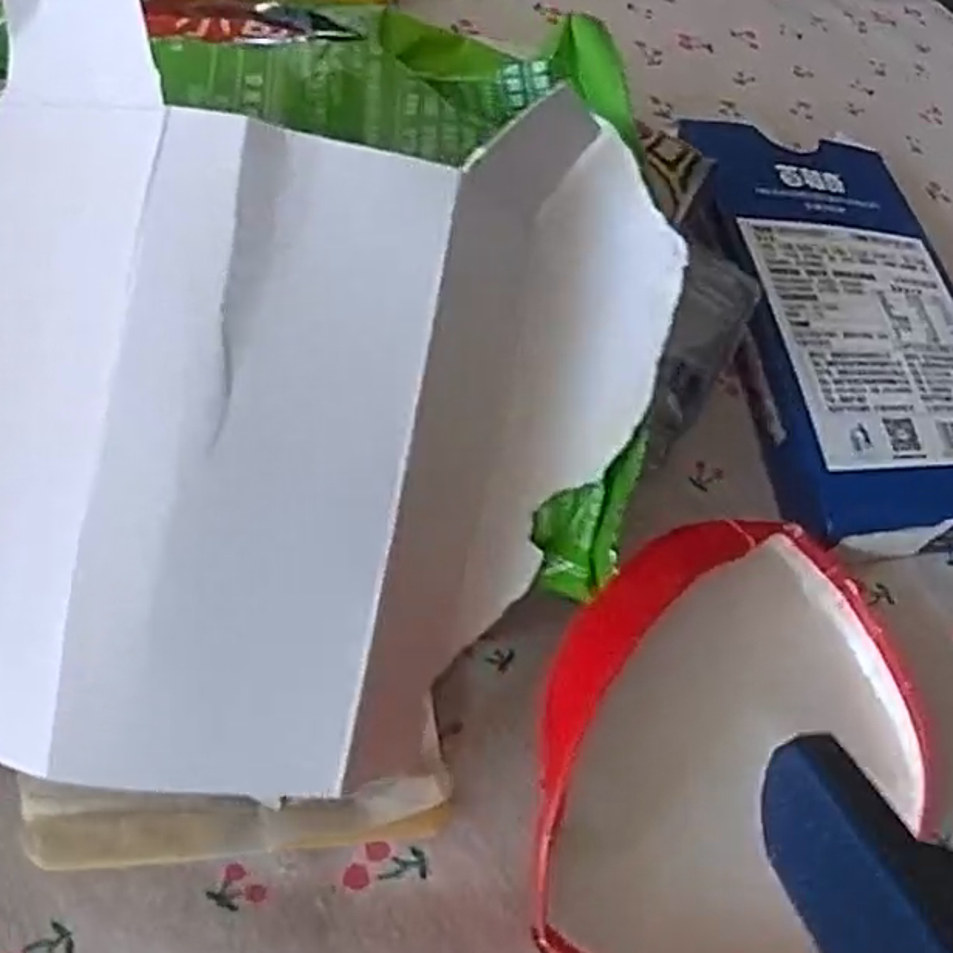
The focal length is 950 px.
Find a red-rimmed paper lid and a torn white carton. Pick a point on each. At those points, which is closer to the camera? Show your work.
Red-rimmed paper lid: at (723, 743), depth ≈ 21.6 cm
Torn white carton: at (228, 433), depth ≈ 16.2 cm
Depths: 16.2 < 21.6
Closer: torn white carton
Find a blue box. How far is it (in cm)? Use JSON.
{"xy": [877, 310], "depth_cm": 26.5}
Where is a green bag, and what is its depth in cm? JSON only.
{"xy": [398, 85], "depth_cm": 20.9}
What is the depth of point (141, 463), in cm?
16.2
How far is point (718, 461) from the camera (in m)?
0.263
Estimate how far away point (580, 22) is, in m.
0.207
